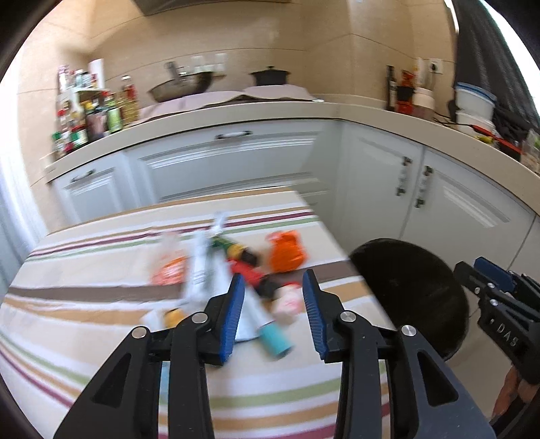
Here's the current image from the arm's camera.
For this photo, is the surface at (125, 138) or the surface at (189, 283) closer to the camera?
surface at (189, 283)
What's the z-distance of the surface at (198, 233) from the camera? In cm, please. Number only.
23.8
distance from the surface at (416, 322) to the surface at (125, 138)? In cm, please. Number only.
96.2
Depth to the surface at (110, 268), please. In cm, please. Number only.
24.5
Going by depth from the camera, is the surface at (416, 322) the nearer one relative to the surface at (274, 105)? (Y/N)
Y
What's the z-distance of the surface at (349, 384) from the camera? In cm, please. Number only.
4.5
Estimate how far the surface at (198, 233) lies from the surface at (189, 283) in the physical scene. In cm, please. Number only.
6.3
